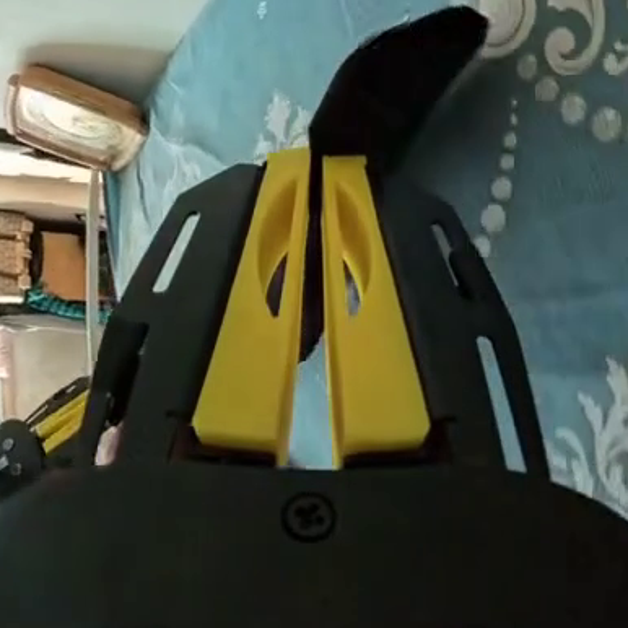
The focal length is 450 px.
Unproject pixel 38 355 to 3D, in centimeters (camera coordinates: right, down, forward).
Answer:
(-190.6, 40.1, 292.6)

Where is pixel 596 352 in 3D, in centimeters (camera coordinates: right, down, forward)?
(15.8, 3.1, 23.5)

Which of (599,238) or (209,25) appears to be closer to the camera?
(599,238)

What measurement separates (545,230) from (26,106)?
112.1 cm

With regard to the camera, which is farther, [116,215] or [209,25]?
[116,215]

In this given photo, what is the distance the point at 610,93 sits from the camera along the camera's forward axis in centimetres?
19.8

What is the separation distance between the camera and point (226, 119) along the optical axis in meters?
0.596

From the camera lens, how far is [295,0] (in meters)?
0.421

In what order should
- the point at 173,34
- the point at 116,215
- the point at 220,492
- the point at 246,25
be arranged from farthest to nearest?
the point at 116,215
the point at 173,34
the point at 246,25
the point at 220,492

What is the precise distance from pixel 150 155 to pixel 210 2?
1.373 ft

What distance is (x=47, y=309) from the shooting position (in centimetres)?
244.0

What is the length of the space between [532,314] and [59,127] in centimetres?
115.5

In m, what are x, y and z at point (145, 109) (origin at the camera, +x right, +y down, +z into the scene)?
(-0.413, -0.470, 0.968)

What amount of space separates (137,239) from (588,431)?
103.9 cm

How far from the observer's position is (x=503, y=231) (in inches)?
10.91

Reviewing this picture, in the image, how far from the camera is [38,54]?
0.762m

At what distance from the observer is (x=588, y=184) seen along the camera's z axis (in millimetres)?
223

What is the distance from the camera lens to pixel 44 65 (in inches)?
32.00

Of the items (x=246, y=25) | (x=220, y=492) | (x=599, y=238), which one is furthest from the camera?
(x=246, y=25)

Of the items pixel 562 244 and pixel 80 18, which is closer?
pixel 562 244

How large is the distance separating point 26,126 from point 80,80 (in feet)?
0.735

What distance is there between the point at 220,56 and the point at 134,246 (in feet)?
2.101

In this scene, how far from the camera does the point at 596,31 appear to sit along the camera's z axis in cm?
19.4
